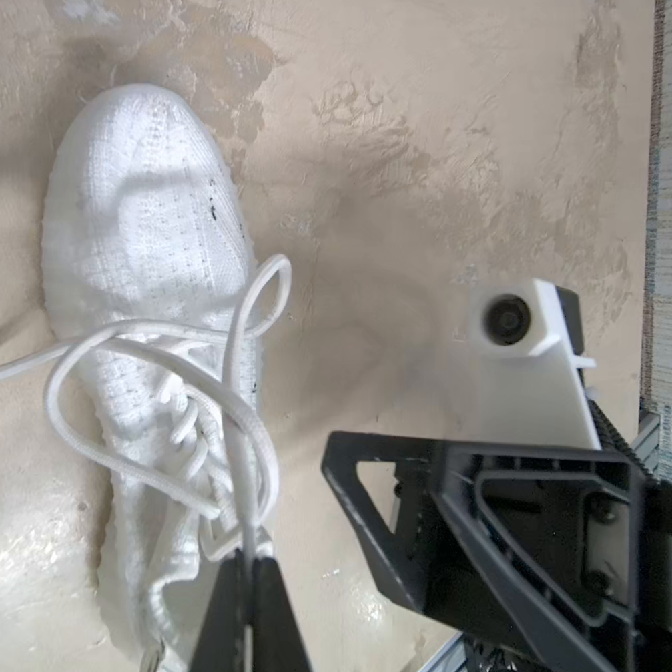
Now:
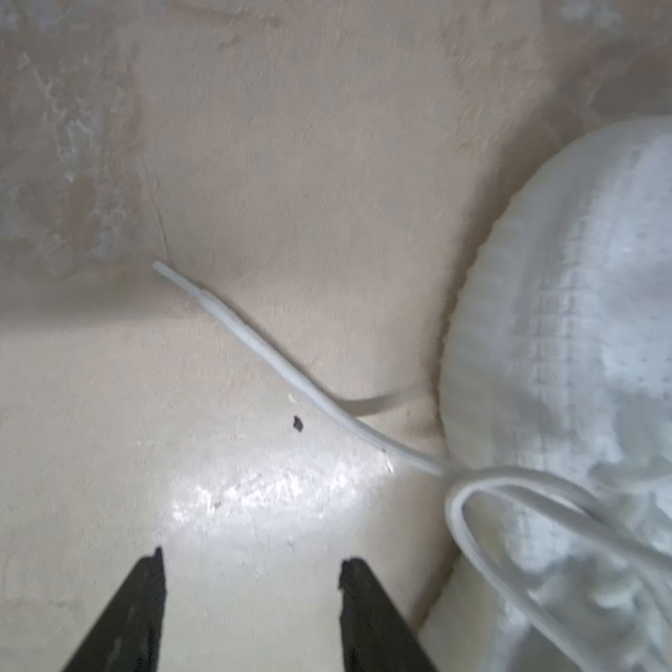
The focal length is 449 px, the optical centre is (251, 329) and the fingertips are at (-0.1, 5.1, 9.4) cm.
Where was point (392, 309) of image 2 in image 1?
out of view
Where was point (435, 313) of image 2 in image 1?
[32, 258]
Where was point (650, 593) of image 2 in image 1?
[205, 413]
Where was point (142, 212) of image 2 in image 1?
out of view
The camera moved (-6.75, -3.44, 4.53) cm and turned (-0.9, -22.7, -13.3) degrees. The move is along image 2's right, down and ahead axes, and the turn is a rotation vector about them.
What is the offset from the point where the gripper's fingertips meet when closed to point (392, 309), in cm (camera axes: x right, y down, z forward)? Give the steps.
Same point in image 1: out of view, so can't triangulate
Depth by eye ≈ 15.3 cm
Right of the camera = (x − centre x) × depth / focal length = (392 − 251) × 15.3 / 449 = 4.8 cm
Down from the camera = (y − centre y) × depth / focal length = (309 − 329) × 15.3 / 449 = -0.7 cm
From the fingertips = (right, down, depth) − fingertips = (4.8, -0.7, 15.3) − (-0.1, 5.1, 9.4) = (4.9, -5.8, 5.9) cm
Between the fingers? no
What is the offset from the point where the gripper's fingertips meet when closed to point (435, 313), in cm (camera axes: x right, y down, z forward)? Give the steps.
Same point in image 1: (32, 258)
Lens distortion: small
Without the rotation = (32, 258) rotated by (0.9, 22.7, 13.3) degrees = (244, 233)
Disparity in x = 244 − 435 = -191 px
Pixels from centre = 244 − 251 = -7 px
Depth = (focal length × move right − pixels from centre × move ahead) / disparity = (449 × (-6.75) − (-7) × 4.53) / (-191) = (-3030.75 − (-31.71)) / (-191) = -2999.04 / (-191) = 15.7 cm
Right of the camera = (x − centre x) × depth / focal length = (435 − 251) × 15.7 / 449 = 6.4 cm
Down from the camera = (y − centre y) × depth / focal length = (313 − 329) × 15.7 / 449 = -0.6 cm
From the fingertips = (right, down, depth) − fingertips = (6.4, -0.6, 15.7) − (-0.1, 5.1, 9.4) = (6.5, -5.7, 6.3) cm
Between the fingers? no
